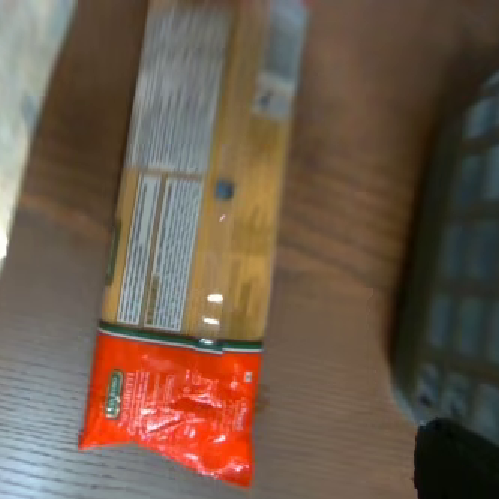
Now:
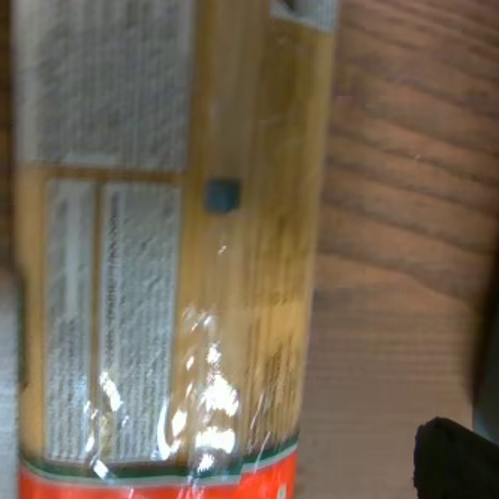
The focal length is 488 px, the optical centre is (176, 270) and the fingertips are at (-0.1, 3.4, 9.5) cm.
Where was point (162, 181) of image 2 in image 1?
[194, 180]
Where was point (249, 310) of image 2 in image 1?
[234, 254]
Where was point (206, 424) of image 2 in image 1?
[204, 314]
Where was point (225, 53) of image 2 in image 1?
[230, 124]
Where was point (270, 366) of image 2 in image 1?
[244, 290]
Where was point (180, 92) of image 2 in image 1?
[207, 139]
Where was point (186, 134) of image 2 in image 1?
[208, 158]
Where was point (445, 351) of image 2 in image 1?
[369, 324]
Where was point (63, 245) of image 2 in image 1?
[143, 206]
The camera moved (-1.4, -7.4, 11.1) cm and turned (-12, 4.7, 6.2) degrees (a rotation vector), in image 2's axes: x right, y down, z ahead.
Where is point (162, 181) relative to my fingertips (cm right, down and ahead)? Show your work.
Same point in image 1: (194, 180)
Lens distortion: small
Without the rotation = (194, 180) rotated by (12, -4.7, -6.2) degrees = (137, 69)
Parallax in y = 69 - 181 = -112 px
Pixels from centre = 69 - 270 = -201 px
Depth = (focal length * move down - pixels from centre * move ahead) / parallax = (488 * (-7.4) - (-201) * 11.1) / (-112) = (-3611.2 - (-2231.1)) / (-112) = -1380.1 / (-112) = 12.3 cm
Right of the camera = (x - centre x) * depth / focal length = (162 - 176) * 12.3 / 488 = -0.4 cm
Down from the camera = (y - centre y) * depth / focal length = (181 - 270) * 12.3 / 488 = -2.2 cm
From the fingertips = (right, down, depth) - fingertips = (-0.4, -2.2, 12.3) - (-0.1, 3.4, 9.5) = (-0.3, -5.6, 2.8) cm
Between the fingers? no
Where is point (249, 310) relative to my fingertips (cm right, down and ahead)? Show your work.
Same point in image 1: (234, 254)
Lens distortion: small
Without the rotation = (234, 254) rotated by (12, -4.7, -6.2) degrees = (187, 146)
Parallax in y = 146 - 310 = -164 px
Pixels from centre = 146 - 270 = -124 px
Depth = (focal length * move down - pixels from centre * move ahead) / parallax = (488 * (-7.4) - (-124) * 11.1) / (-164) = (-3611.2 - (-1376.4)) / (-164) = -2234.8 / (-164) = 13.6 cm
Right of the camera = (x - centre x) * depth / focal length = (249 - 176) * 13.6 / 488 = 2.0 cm
Down from the camera = (y - centre y) * depth / focal length = (310 - 270) * 13.6 / 488 = 1.1 cm
From the fingertips = (right, down, depth) - fingertips = (2.0, 1.1, 13.6) - (-0.1, 3.4, 9.5) = (2.1, -2.3, 4.1) cm
Between the fingers? no
